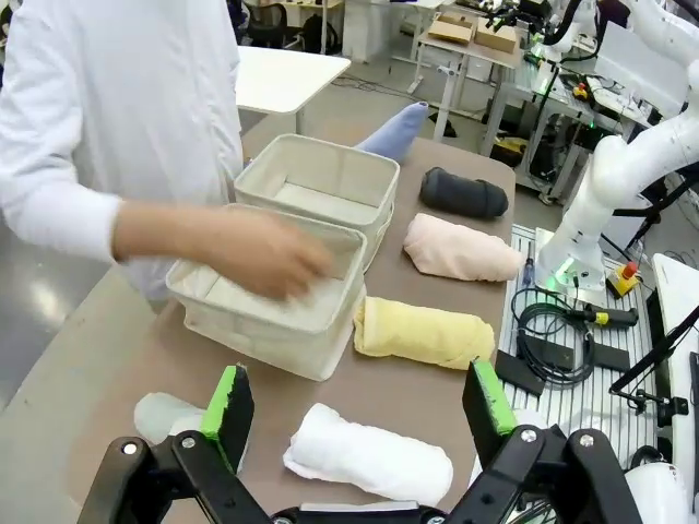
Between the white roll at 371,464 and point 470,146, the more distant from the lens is point 470,146.
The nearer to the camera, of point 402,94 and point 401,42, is point 402,94.
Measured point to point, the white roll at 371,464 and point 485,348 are 27 cm apart.
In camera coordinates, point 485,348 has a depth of 61 cm.
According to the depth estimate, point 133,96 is 49 cm from the camera.
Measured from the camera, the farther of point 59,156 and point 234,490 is point 59,156.
